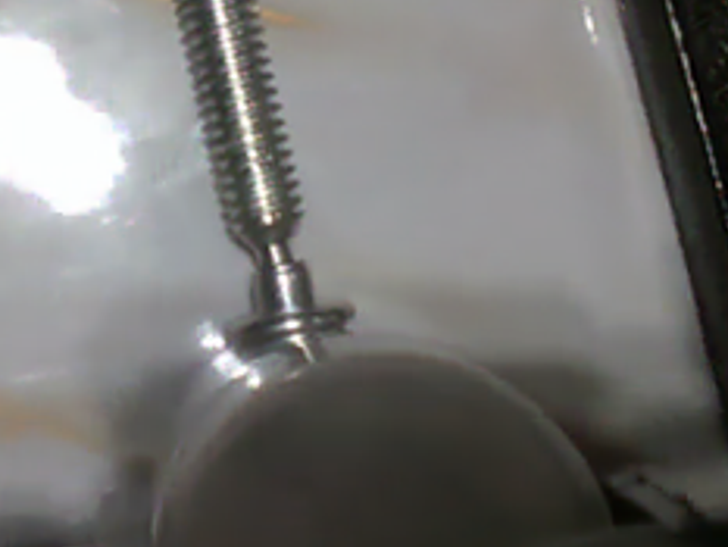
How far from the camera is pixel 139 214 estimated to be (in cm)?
27.9

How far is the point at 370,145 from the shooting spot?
0.286 meters

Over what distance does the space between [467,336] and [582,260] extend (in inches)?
1.09

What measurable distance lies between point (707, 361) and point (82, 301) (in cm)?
12.5

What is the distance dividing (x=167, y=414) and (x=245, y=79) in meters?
0.068

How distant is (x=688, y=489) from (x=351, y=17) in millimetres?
115

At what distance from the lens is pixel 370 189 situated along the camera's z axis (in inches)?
11.29

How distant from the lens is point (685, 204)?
28.9cm

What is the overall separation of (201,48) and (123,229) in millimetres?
40

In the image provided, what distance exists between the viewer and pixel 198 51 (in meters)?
0.266

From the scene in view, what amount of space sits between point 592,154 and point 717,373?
49 millimetres

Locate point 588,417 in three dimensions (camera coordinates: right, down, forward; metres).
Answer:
(0.044, 0.028, 0.295)

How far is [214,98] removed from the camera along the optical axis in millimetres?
266

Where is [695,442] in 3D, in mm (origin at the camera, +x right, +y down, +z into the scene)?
(64, 33, 298)

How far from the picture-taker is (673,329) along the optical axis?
29.7 cm

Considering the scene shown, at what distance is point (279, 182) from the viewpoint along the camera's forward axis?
26.8cm

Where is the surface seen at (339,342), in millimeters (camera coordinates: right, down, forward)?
(-5, 13, 276)

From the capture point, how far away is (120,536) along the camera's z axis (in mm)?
279
